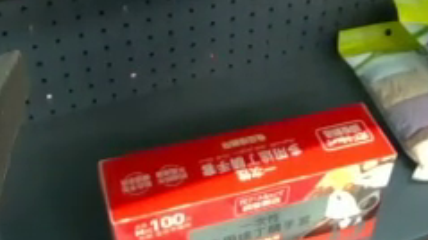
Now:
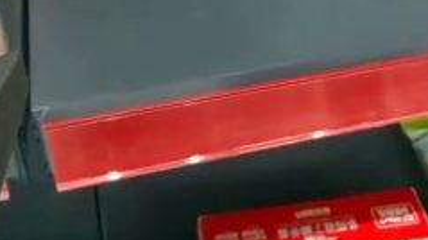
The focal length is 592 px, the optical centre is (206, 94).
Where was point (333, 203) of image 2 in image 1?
[268, 129]
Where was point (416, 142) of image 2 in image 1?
[358, 69]
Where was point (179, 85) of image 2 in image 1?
out of view
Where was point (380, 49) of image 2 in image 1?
out of view
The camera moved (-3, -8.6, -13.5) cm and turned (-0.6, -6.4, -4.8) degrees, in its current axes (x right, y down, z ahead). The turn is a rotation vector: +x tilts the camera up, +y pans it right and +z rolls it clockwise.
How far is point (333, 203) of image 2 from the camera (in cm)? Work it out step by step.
Same point in image 1: (268, 129)
Lens distortion: small
Without the rotation = (268, 129) rotated by (0.6, 6.4, 4.8) degrees = (333, 131)
Parallax in y = 131 − 203 = -72 px
Pixels from centre = 131 − 94 = 37 px
Depth = (focal length × move down − pixels from centre × move ahead) / parallax = (592 × (-8.6) − 37 × (-13.5)) / (-72) = (-5091.2 − (-499.5)) / (-72) = -4591.7 / (-72) = 63.8 cm
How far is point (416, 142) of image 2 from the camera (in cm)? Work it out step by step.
Same point in image 1: (358, 69)
Lens distortion: small
Without the rotation = (358, 69) rotated by (0.6, 6.4, 4.8) degrees = (433, 78)
Parallax in y = 78 − 142 = -64 px
Pixels from centre = 78 − 94 = -16 px
Depth = (focal length × move down − pixels from centre × move ahead) / parallax = (592 × (-8.6) − (-16) × (-13.5)) / (-64) = (-5091.2 − 216) / (-64) = -5307.2 / (-64) = 82.9 cm
